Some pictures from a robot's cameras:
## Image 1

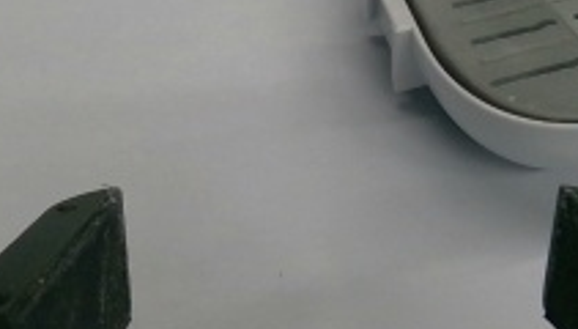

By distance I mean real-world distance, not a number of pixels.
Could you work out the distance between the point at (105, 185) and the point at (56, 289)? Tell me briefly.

That's roughly 3.5 inches.

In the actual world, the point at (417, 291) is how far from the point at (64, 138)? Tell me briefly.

Best guess: 4.1 inches.

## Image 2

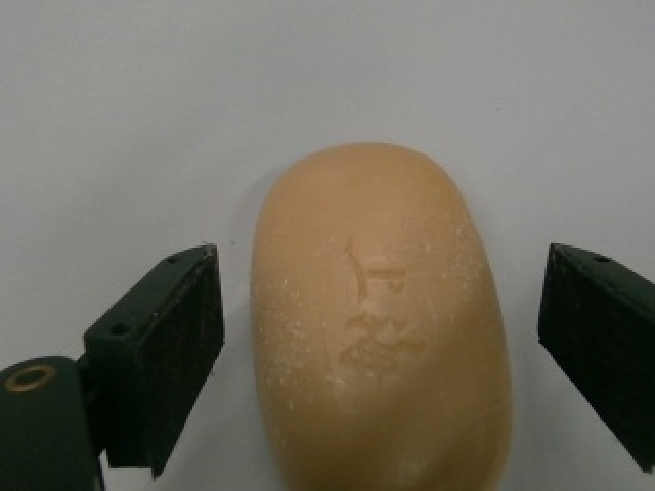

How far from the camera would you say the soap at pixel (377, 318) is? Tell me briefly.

It's about 3.8 inches away.

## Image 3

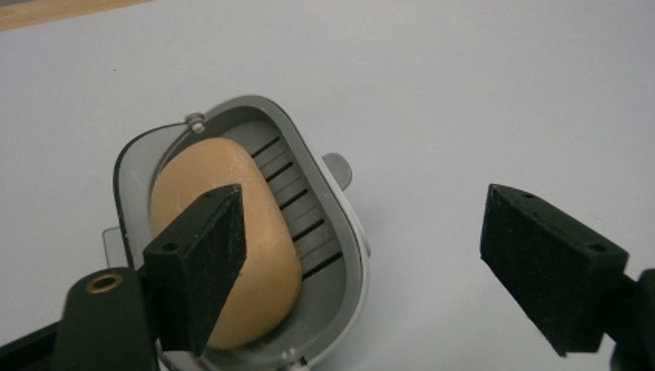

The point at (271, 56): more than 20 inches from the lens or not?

no

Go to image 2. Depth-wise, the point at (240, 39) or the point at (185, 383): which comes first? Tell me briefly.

The point at (185, 383) is closest.

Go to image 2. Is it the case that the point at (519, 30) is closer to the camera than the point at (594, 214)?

no

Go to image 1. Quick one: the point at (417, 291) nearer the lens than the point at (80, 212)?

no

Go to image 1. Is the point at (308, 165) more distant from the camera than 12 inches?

no

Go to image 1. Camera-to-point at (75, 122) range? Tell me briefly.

It's about 6.7 inches away.

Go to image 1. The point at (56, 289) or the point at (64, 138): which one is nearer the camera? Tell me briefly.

The point at (56, 289) is in front.

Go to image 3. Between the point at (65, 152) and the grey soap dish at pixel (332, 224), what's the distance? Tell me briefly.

Around 7.2 inches.

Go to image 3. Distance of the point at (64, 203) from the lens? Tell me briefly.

7.5 inches, roughly.

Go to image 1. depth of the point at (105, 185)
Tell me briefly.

6.2 inches.

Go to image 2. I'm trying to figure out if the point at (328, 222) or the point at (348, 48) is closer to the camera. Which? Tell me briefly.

Pretty sure it's the point at (328, 222).

